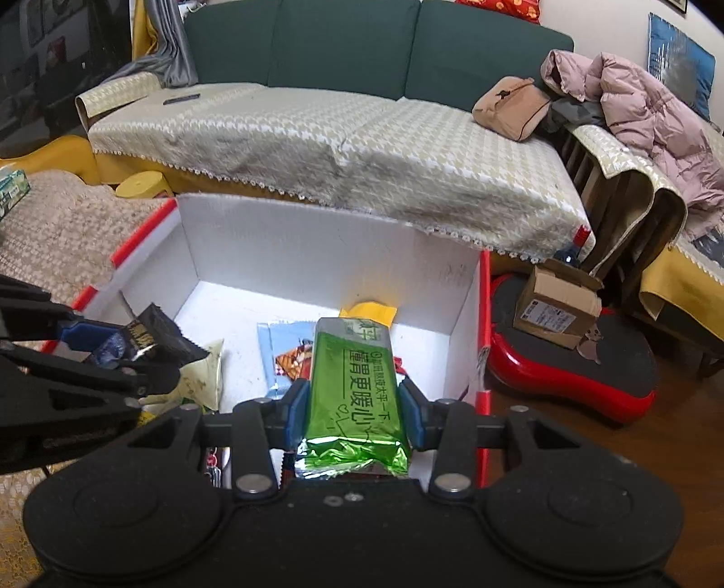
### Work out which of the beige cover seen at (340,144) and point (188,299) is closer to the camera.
point (188,299)

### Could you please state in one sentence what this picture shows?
The picture shows a robotic gripper holding a green packet over an open box of packaged items in a living room.

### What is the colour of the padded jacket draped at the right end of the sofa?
Pale pink

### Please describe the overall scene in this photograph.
A black gripper holds a shiny green packet above an open white box with red edges, which contains several other packets. Behind the box is a long sofa with dark green back cushions and patterned beige covers, with a bag and a pink padded jacket at its right end. A small cardboard box rests on a red and black platform on the wooden floor to the right.

